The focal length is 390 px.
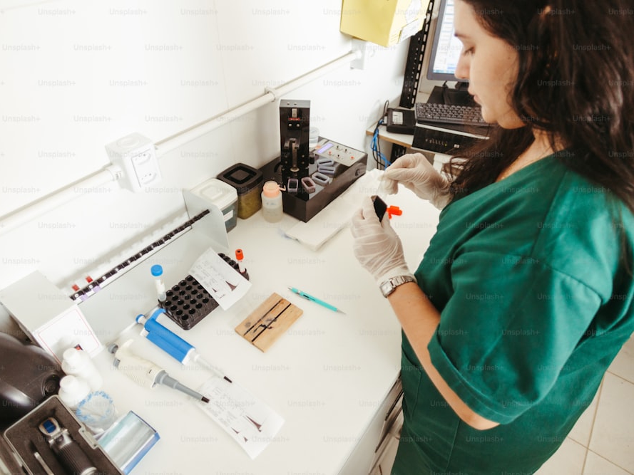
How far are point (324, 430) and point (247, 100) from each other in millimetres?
936

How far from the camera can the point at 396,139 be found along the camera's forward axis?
1871 mm

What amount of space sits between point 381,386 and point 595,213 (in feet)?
1.79

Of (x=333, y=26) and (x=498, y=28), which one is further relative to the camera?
(x=333, y=26)

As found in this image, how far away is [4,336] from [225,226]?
1.88 ft

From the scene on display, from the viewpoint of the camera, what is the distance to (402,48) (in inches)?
75.0

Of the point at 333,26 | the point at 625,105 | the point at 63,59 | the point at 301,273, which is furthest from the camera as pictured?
the point at 333,26

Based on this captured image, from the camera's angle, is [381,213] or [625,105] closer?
[625,105]

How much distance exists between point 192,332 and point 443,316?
0.61 metres

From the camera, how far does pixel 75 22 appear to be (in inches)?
28.8

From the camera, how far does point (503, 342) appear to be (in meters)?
0.58

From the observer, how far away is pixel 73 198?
84cm

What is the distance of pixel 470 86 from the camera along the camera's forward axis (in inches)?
28.7

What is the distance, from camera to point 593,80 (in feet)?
1.66

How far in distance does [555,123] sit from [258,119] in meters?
0.91

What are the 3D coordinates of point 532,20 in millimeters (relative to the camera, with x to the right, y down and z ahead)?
(299, -302, 553)

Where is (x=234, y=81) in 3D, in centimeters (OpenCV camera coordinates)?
(-24, -45, 112)

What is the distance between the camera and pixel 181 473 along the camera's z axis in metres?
0.73

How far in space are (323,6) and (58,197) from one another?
1018 mm

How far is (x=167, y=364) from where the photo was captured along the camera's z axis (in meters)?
0.90

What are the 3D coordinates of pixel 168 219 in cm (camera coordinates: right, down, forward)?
(-44, -5, 115)

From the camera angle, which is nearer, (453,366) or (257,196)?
(453,366)

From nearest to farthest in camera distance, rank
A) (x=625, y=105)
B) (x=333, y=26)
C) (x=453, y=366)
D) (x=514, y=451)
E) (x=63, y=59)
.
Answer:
(x=625, y=105) → (x=453, y=366) → (x=63, y=59) → (x=514, y=451) → (x=333, y=26)
